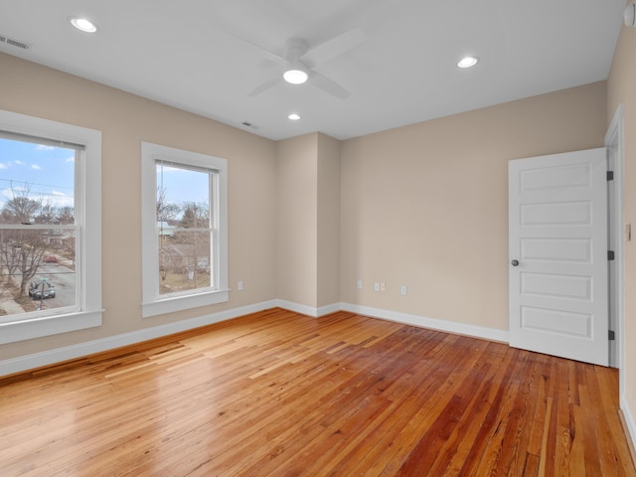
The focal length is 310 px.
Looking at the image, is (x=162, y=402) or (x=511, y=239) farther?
(x=511, y=239)

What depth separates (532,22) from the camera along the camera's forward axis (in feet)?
7.52

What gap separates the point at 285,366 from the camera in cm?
304

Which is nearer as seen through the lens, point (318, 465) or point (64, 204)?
point (318, 465)

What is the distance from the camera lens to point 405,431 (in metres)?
2.06

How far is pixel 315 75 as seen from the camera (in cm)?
265

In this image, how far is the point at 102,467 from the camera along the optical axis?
1.72 metres

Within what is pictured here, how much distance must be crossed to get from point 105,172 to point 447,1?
11.5 ft

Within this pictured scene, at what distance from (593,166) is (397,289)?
8.53 feet

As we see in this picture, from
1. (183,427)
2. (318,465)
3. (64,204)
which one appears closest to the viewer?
(318,465)

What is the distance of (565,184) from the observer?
3207 millimetres

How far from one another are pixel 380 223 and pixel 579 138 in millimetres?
2460

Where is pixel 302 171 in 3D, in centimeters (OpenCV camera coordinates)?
(-24, -106, 496)

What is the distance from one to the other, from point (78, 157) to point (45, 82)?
692 millimetres

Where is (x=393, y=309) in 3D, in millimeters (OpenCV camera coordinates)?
(1103, 1045, 4598)

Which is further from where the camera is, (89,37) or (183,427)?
(89,37)

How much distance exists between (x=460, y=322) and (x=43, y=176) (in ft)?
16.0

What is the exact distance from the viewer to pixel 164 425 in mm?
2104

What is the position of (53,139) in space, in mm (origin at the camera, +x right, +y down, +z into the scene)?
(-2545, -950, 3006)

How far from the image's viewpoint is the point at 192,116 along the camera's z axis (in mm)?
4117

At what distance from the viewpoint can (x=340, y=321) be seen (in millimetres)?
4551

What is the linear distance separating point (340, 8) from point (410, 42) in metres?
0.71

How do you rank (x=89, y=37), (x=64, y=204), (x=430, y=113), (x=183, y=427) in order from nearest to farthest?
(x=183, y=427), (x=89, y=37), (x=64, y=204), (x=430, y=113)
